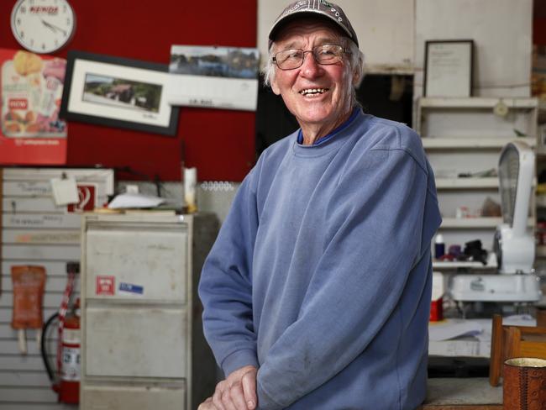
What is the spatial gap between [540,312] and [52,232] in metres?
3.08

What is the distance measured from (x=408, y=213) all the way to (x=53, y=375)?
11.3ft

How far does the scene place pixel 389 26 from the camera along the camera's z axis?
432 cm

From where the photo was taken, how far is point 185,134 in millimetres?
4363

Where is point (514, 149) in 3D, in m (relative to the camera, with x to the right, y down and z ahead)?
(1.06, -0.24, 2.90)

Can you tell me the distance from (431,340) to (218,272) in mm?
1124

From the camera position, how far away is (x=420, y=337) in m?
1.44

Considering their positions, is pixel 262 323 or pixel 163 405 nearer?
pixel 262 323

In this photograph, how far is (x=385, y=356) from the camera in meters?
1.36

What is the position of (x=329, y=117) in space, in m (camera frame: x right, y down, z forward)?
(0.13, -0.21, 1.56)

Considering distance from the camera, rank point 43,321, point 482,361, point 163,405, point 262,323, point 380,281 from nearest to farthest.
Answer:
point 380,281, point 262,323, point 482,361, point 163,405, point 43,321

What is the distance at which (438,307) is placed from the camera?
113 inches

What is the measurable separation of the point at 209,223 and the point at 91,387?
115 centimetres

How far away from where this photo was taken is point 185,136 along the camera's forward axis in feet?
14.3

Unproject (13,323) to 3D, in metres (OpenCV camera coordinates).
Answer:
(-1.64, 0.74, 4.17)

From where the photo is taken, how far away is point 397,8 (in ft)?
14.2

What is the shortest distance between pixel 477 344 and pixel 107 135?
110 inches

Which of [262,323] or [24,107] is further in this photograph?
[24,107]

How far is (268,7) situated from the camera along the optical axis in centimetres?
430

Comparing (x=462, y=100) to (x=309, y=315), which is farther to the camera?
(x=462, y=100)

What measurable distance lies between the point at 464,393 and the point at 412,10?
10.5 feet

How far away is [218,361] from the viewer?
5.36 ft

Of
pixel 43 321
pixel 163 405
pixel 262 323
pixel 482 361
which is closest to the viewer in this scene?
pixel 262 323
